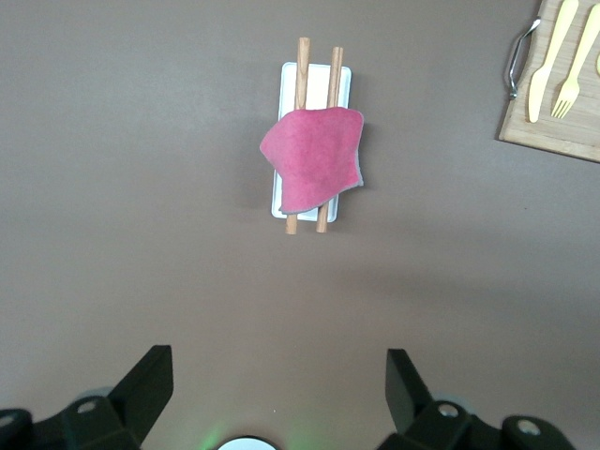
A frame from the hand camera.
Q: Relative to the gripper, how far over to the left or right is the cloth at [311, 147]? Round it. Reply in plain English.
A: Laterally, the cloth at [311, 147] lies away from the gripper tips by 2 centimeters right.
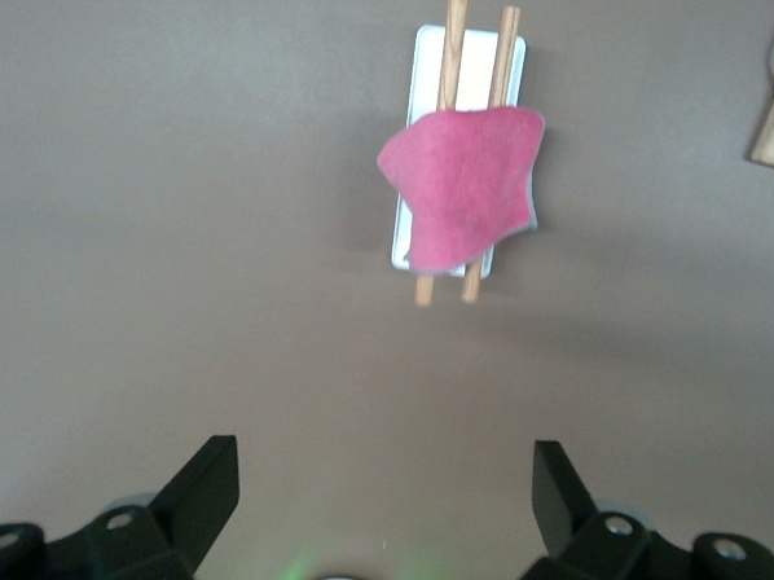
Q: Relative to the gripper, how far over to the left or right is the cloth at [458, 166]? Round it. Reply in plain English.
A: Laterally, the cloth at [458, 166] lies away from the gripper tips by 4 centimeters right.
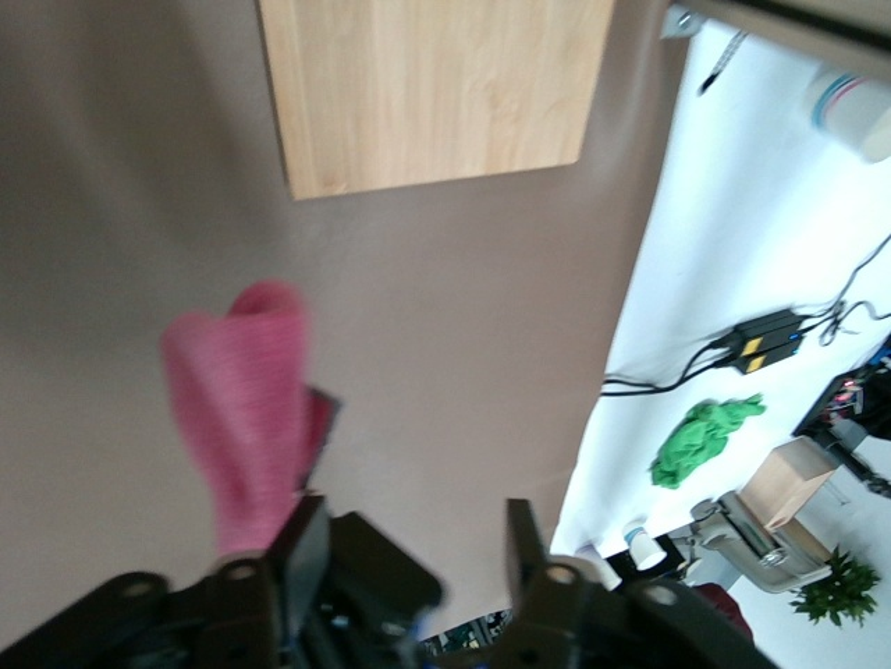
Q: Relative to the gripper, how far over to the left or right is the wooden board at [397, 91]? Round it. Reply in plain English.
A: Laterally, the wooden board at [397, 91] lies away from the gripper tips by 3 centimeters left.
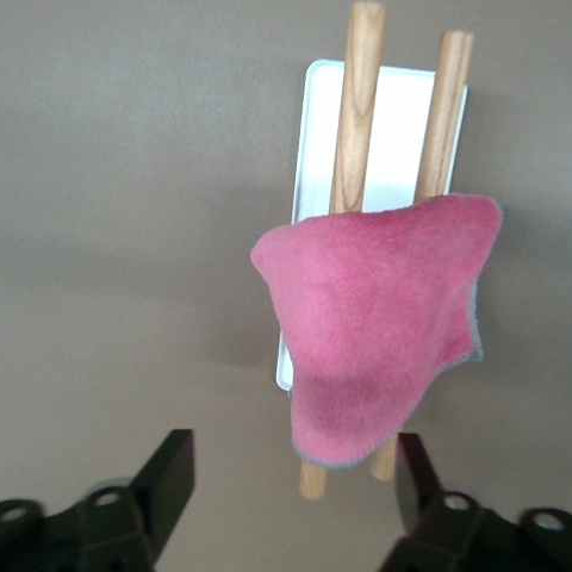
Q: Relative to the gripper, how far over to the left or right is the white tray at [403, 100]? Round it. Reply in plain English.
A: Laterally, the white tray at [403, 100] lies away from the gripper tips by 6 centimeters right.
